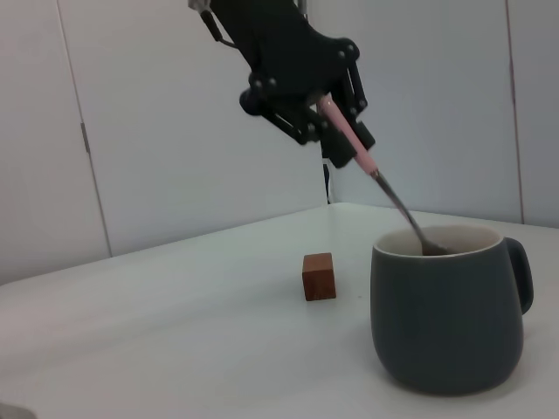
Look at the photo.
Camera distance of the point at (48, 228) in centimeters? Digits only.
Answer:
78.3
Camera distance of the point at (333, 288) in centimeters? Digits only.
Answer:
50.5
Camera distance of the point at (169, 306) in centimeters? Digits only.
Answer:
54.7
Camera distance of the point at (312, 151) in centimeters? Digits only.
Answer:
96.5
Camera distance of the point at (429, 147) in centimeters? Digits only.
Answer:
78.2
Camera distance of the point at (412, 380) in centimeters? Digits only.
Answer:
32.2
